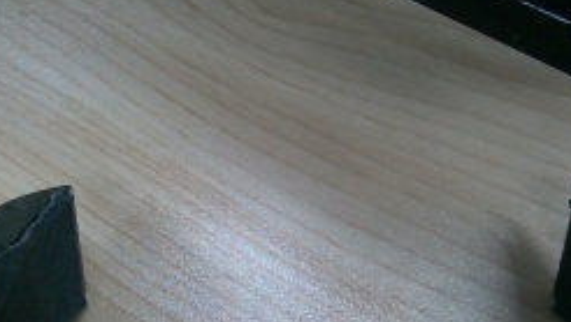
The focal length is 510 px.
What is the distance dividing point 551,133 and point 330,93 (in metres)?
0.051

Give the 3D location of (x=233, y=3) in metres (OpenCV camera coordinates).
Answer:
(-0.014, -0.042, 0.136)

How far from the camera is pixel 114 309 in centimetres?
9.7

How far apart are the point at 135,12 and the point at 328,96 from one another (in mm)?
57

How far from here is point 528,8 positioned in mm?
119

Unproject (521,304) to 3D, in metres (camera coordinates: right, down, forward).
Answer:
(0.046, 0.028, 0.099)

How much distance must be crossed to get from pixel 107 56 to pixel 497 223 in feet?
0.329

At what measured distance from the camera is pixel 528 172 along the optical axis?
0.368 feet

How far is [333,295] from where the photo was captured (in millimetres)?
99

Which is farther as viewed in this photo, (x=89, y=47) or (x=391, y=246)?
(x=89, y=47)

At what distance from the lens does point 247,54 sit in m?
0.128

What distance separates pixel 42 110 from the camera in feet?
0.392

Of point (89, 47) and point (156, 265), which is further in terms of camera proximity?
point (89, 47)

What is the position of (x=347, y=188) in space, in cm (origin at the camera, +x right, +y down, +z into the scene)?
(1.3, 0.6, 11.1)

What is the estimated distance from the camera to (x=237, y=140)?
0.116 meters

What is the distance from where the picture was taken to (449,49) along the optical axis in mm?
128

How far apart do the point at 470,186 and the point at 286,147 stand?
0.135ft

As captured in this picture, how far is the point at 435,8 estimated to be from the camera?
133 mm

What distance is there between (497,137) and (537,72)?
0.022 m

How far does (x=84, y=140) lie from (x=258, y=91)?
0.139 feet

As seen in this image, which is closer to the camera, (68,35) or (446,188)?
(446,188)
